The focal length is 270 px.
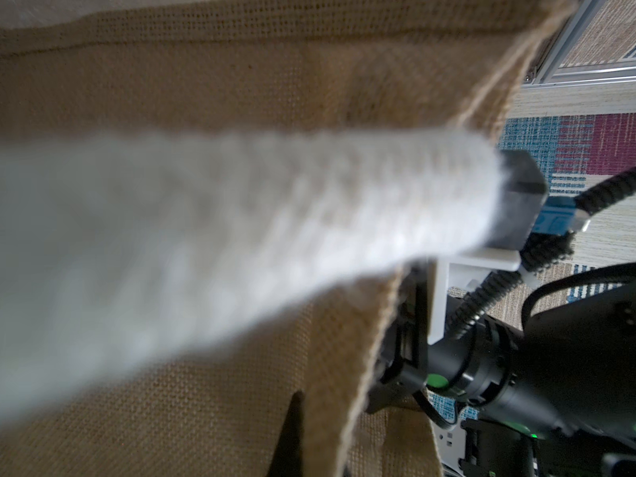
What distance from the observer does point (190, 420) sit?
0.100 meters

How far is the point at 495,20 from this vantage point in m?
0.053

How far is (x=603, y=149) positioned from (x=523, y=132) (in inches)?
6.25

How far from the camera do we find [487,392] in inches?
6.84

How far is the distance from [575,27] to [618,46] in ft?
0.427

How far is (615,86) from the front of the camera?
1.938 ft

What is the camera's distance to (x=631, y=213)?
1.946ft

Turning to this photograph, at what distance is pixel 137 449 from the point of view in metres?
0.101

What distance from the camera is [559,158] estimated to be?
647mm

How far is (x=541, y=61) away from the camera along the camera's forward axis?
0.580 meters

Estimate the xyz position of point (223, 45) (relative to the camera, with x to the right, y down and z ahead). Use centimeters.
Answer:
(-3.6, -6.8, 9.9)

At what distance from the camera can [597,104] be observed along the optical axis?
607mm

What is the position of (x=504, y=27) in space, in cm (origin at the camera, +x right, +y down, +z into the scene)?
(3.7, -4.0, 5.3)

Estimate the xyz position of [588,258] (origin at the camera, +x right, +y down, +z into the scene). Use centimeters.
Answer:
(63.9, 4.5, 63.2)
